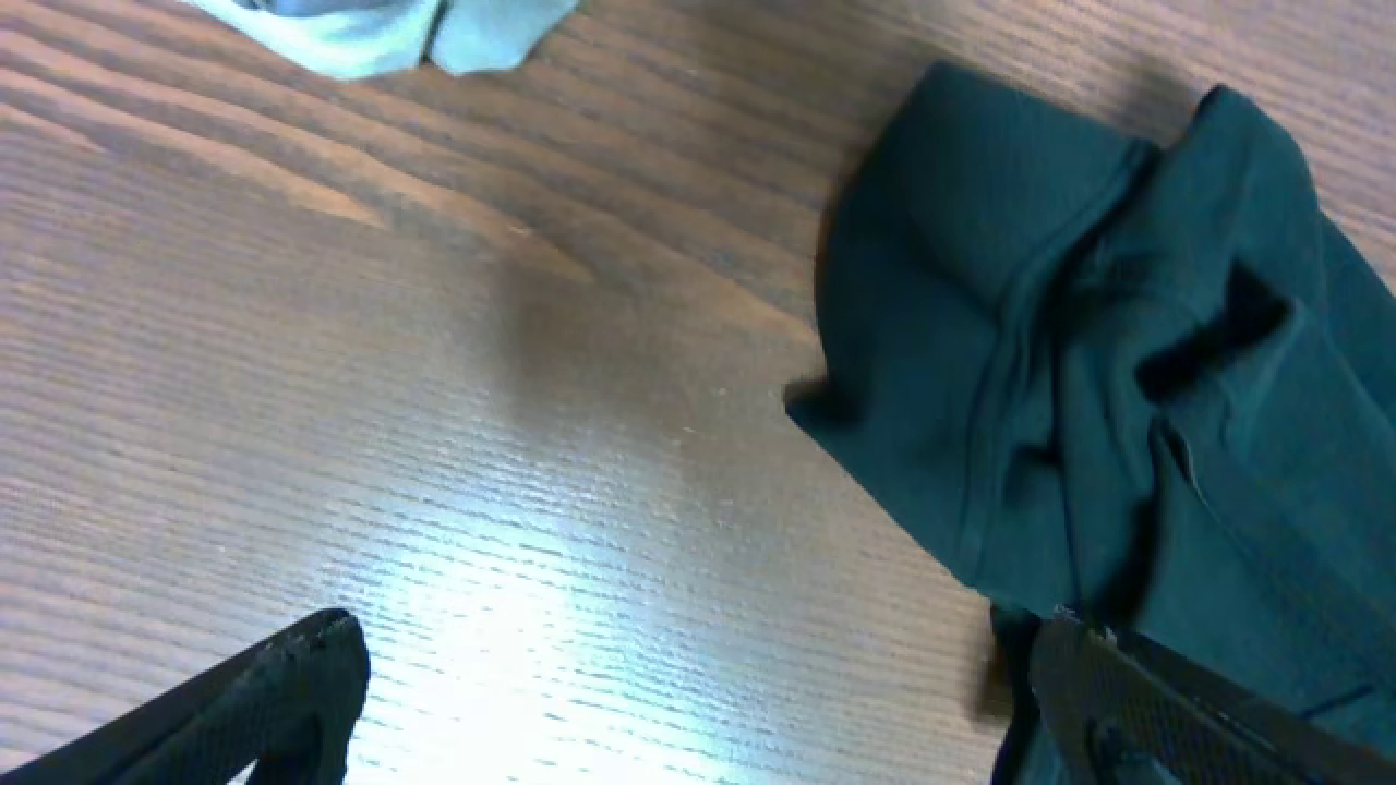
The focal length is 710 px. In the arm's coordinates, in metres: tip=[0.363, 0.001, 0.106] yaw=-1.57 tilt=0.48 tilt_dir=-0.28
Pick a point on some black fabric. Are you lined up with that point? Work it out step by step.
Black fabric: pixel (1102, 404)
Spot straight below the gripper: (642, 506)
Offset right in the image ≈ 0.148 m
Offset up in the image ≈ 0.032 m
Image right, in the arm's axes = (cos(yaw), sin(yaw)) = (cos(-1.57), sin(-1.57)) = (0.001, -1.000)
Image up, in the arm's axes = (-sin(yaw), cos(yaw)) = (1.000, 0.001)
Move = offset right × image right + offset up × image up = 0.148 × (0.001, -1.000) + 0.032 × (1.000, 0.001) = (0.032, -0.148) m
New position = tip + move = (0.363, 0.001) + (0.032, -0.148) = (0.395, -0.147) m
Distance to move = √(0.032² + (-0.148)²) = 0.151 m
Lined up (within 0.02 m)? 0.151 ≥ 0.02, so no
